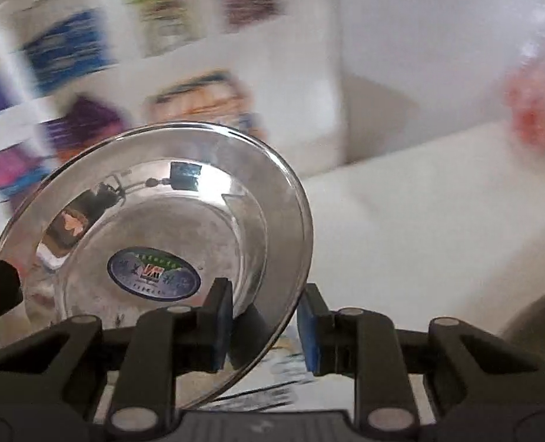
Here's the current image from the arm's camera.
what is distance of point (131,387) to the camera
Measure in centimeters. 6.6 centimeters
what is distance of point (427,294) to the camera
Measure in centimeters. 28.3 centimeters
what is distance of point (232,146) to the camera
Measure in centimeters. 17.6 centimeters
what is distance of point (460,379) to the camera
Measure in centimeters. 6.9 centimeters
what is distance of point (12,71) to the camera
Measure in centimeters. 22.7 centimeters
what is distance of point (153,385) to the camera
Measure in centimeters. 6.8 centimeters
